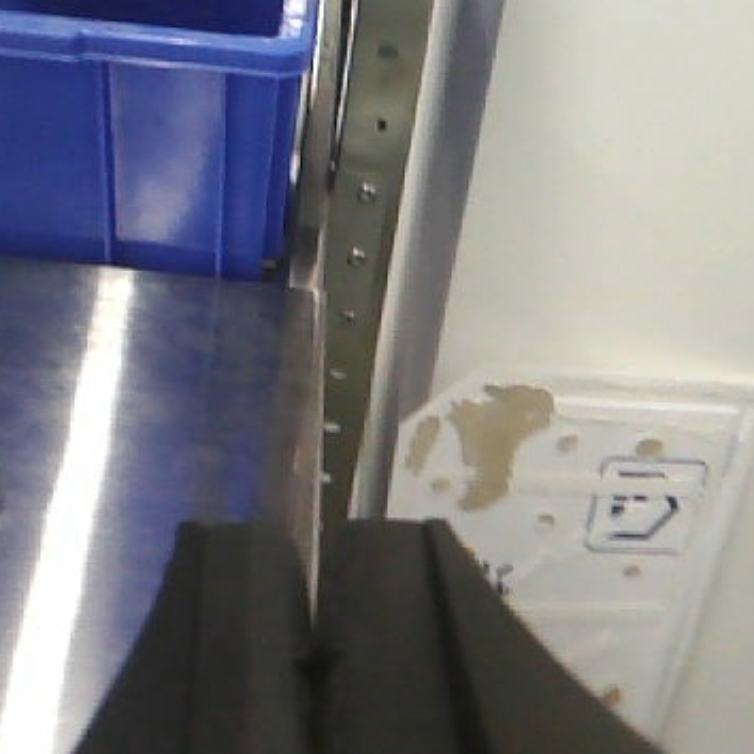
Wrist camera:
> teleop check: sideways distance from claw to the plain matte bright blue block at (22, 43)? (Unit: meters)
left 0.137 m
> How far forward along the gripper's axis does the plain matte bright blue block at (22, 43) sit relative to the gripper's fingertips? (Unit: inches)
around 16.8 in
